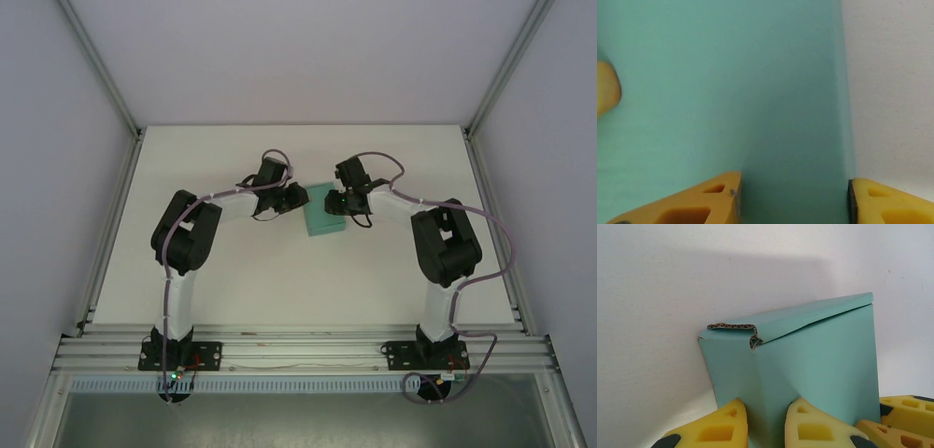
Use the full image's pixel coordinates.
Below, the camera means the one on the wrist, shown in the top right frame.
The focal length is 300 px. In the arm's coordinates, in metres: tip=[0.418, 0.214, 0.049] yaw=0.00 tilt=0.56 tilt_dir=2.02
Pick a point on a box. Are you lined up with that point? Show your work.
Box: pixel (705, 52)
Spot straight below the gripper: (800, 194)
Offset right in the picture ≈ -0.029 m
Offset up in the picture ≈ 0.045 m
Picture right, in the arm's axes = (cos(yaw), sin(yaw)) = (cos(0.00), sin(0.00)) = (1.000, 0.000)
Picture up, in the arm's axes = (-sin(yaw), cos(yaw)) = (0.000, 1.000)
Move = offset right × picture right + offset up × picture up = -0.029 × (1.000, 0.000) + 0.045 × (0.000, 1.000) = (-0.029, 0.045) m
Target = tip + move = (0.418, 0.214) + (-0.029, 0.045) = (0.389, 0.259) m
Length of the move = √((-0.029)² + 0.045²) = 0.054 m
Lined up (within 0.02 m)? 0.054 ≥ 0.02, so no
